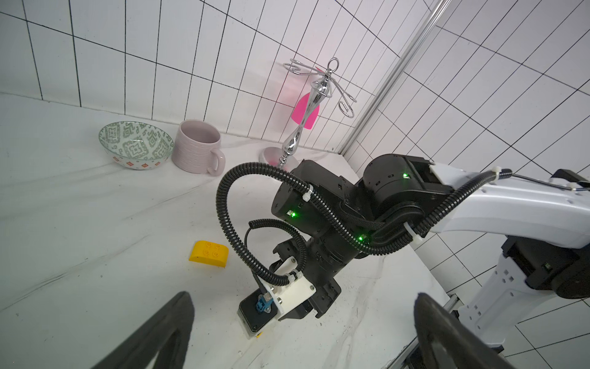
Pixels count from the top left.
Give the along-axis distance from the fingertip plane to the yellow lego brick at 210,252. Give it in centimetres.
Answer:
22.2 centimetres
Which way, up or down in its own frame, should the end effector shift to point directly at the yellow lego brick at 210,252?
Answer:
Down
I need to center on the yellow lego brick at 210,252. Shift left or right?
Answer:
Left
